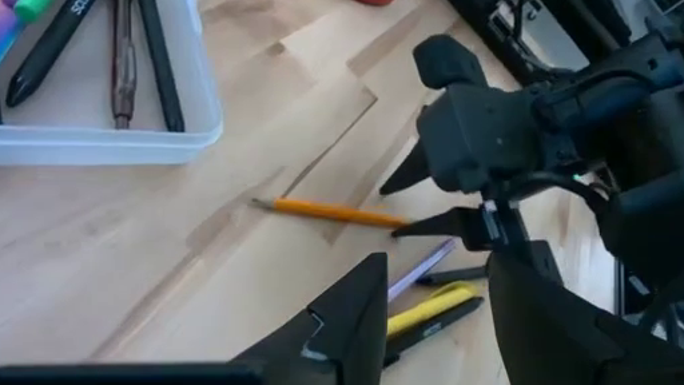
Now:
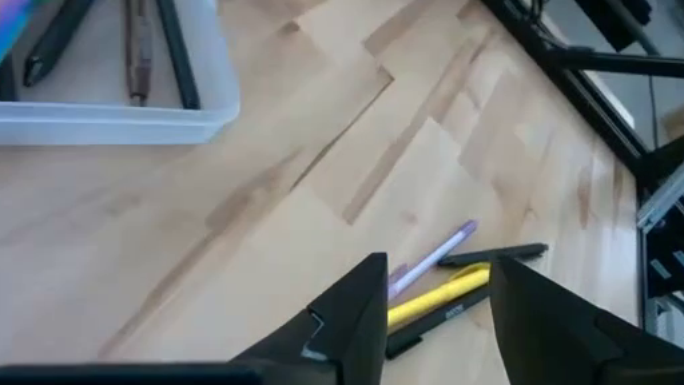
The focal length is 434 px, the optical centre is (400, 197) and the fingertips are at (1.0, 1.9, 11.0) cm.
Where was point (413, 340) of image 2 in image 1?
[391, 358]
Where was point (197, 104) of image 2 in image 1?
[180, 126]
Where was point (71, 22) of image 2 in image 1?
[57, 43]
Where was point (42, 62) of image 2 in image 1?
[26, 82]
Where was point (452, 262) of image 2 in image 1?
[431, 280]
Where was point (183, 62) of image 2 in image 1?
[168, 83]
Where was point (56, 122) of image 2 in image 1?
[41, 144]
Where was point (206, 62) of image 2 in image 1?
[191, 85]
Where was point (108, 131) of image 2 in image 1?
[92, 152]
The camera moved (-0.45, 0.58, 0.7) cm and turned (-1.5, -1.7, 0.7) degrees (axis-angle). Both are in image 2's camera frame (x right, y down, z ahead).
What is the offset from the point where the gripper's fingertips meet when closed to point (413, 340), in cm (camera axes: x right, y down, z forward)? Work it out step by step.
In image 1: (391, 358)
Lens distortion: small
Without the rotation = (391, 358) rotated by (1.5, 1.7, -0.7) degrees = (406, 345)
Parallax in x = 406 − 413 = -7 px, too small to triangulate
Depth by eye ≈ 26.6 cm
Right of the camera = (x − centre x) × depth ÷ focal length = (413 − 400) × 26.6 ÷ 434 = 0.8 cm
Down from the camera = (y − centre y) × depth ÷ focal length = (340 − 197) × 26.6 ÷ 434 = 8.8 cm
From the fingertips = (right, down, depth) − fingertips = (0.8, 8.8, 26.6) − (1.0, 1.9, 11.0) = (-0.2, 6.9, 15.6) cm
If I closed now, would that point be between the fingertips? no
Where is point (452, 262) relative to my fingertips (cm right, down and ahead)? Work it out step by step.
In image 1: (431, 280)
Lens distortion: small
Without the rotation = (431, 280) rotated by (1.5, 1.7, -0.7) degrees = (445, 268)
Parallax in x = 445 − 452 = -7 px, too small to triangulate
Depth by eye ≈ 31.7 cm
Right of the camera = (x − centre x) × depth ÷ focal length = (452 − 400) × 31.7 ÷ 434 = 3.8 cm
Down from the camera = (y − centre y) × depth ÷ focal length = (262 − 197) × 31.7 ÷ 434 = 4.7 cm
From the fingertips = (right, down, depth) − fingertips = (3.8, 4.7, 31.7) − (1.0, 1.9, 11.0) = (2.8, 2.8, 20.7) cm
If I closed now, would that point be between the fingertips? no
